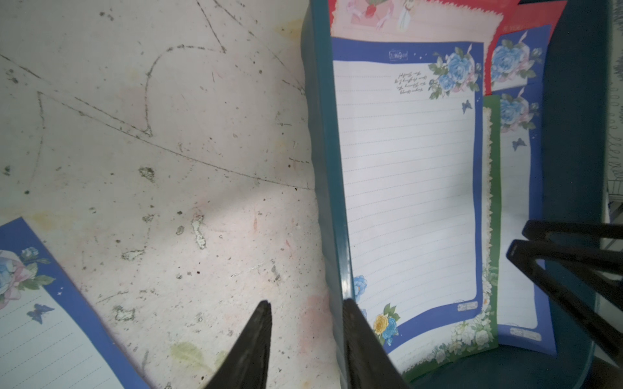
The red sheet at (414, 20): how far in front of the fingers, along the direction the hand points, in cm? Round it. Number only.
14

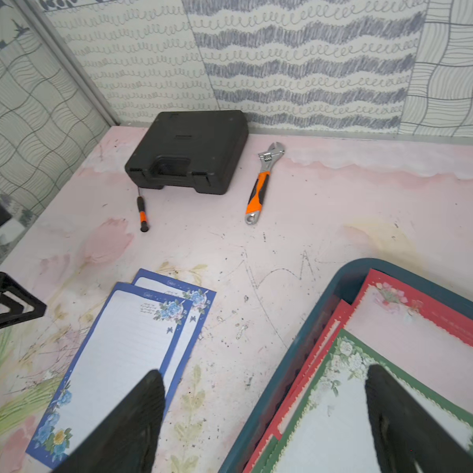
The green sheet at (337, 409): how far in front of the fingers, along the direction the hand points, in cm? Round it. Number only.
13

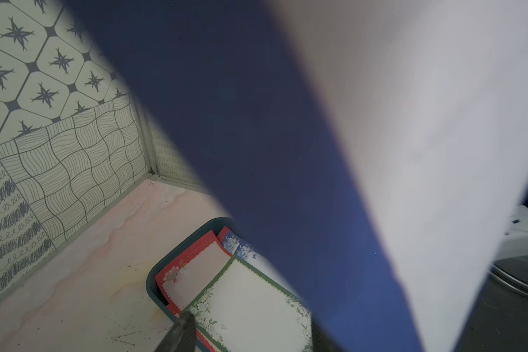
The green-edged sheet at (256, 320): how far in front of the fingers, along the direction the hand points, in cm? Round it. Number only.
25

